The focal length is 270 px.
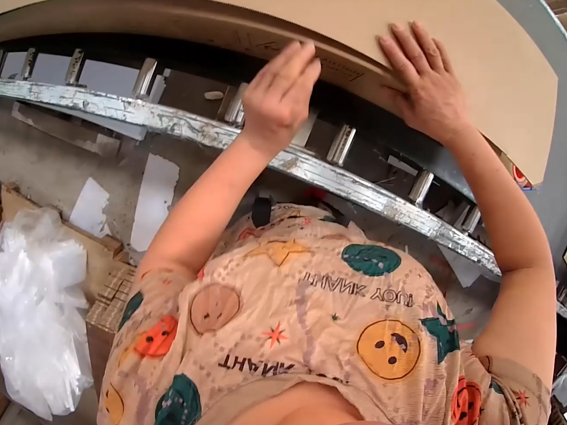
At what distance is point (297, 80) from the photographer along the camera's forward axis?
0.26 metres

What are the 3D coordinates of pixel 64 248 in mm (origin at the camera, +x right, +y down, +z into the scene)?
(-1201, 170, 1092)

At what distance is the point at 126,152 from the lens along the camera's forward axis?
45.87 inches

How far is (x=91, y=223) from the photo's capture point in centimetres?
128.9

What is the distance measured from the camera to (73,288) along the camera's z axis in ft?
3.81

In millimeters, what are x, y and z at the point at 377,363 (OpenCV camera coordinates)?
(64, 99, 150)

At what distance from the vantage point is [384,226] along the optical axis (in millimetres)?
1425

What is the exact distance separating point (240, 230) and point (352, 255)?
0.26 metres

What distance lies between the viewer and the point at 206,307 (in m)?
0.19

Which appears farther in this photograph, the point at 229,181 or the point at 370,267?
the point at 229,181

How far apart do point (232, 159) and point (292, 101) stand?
10.2 cm

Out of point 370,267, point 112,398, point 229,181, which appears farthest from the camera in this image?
point 229,181

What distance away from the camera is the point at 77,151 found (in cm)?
113.8

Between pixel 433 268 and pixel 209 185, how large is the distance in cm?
171.2

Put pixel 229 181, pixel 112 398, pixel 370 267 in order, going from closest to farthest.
1. pixel 112 398
2. pixel 370 267
3. pixel 229 181

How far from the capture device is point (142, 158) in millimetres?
1182

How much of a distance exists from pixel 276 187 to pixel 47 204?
1.51m

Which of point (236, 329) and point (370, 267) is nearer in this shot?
point (236, 329)

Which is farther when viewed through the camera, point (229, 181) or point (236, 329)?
point (229, 181)

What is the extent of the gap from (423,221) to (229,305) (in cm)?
49.5

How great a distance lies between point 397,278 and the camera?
0.666 ft

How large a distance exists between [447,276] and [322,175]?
163.2cm

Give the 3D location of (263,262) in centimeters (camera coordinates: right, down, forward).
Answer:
(-1.7, 4.1, 21.7)
